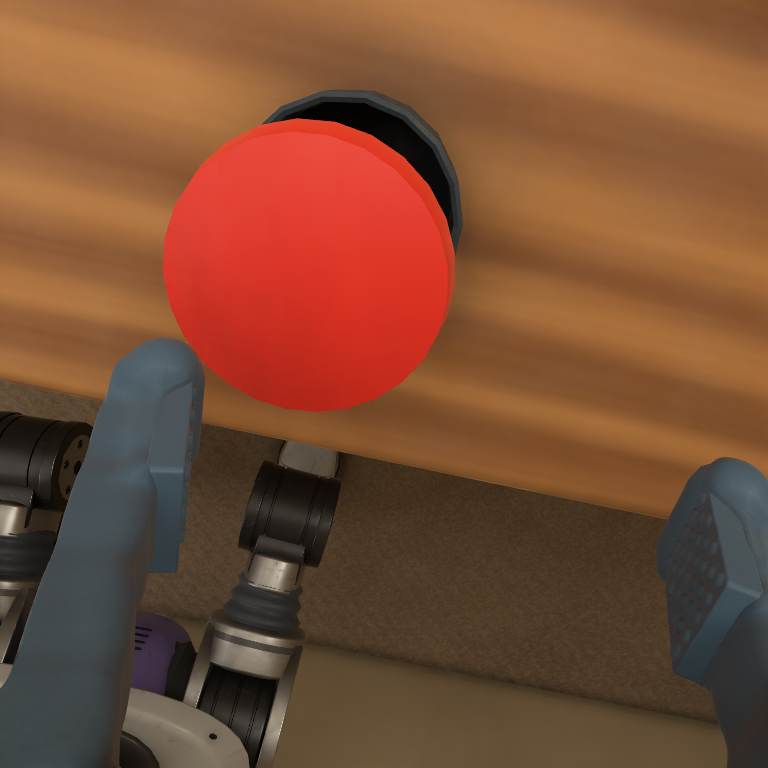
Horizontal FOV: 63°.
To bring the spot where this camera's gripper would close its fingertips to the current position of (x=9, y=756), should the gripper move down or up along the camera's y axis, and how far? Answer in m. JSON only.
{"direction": "down", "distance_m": 0.018}

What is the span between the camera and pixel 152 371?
11.5cm

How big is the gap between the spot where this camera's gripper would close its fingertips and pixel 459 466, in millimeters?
162

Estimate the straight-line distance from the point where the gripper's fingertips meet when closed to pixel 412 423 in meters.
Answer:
0.149

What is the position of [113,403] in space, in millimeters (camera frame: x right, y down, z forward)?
(-47, 3, 109)

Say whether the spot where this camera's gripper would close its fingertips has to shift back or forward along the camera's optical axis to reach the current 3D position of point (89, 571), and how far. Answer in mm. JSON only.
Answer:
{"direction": "back", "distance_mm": 59}

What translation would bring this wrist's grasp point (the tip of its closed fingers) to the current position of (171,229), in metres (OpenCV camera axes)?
(-0.060, -0.049, 0.005)

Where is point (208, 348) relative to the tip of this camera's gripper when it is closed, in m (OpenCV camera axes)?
(-0.054, -0.023, 0.017)

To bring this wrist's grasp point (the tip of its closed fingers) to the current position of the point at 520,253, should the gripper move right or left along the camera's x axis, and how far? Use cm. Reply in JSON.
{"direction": "right", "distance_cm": 4.2}

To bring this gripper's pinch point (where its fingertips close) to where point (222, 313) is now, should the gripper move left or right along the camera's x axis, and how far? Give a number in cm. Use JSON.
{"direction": "left", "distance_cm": 4.9}

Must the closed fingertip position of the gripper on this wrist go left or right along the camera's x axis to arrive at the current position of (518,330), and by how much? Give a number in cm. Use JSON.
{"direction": "right", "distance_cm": 4.4}

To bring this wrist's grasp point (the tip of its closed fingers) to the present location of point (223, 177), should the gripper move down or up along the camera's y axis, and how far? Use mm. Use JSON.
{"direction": "up", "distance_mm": 59}

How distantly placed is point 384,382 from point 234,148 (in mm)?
62

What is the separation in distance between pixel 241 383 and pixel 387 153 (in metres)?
0.065

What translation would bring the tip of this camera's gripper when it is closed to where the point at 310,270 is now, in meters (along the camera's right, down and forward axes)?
(-0.028, -0.040, 0.003)

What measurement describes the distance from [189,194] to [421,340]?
0.061m

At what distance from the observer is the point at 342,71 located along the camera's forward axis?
0.729 ft

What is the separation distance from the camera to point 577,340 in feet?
0.856

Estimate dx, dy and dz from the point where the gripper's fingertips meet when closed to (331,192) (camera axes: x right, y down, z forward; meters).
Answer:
(-0.023, -0.055, -0.003)

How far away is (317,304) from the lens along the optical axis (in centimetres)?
14.1
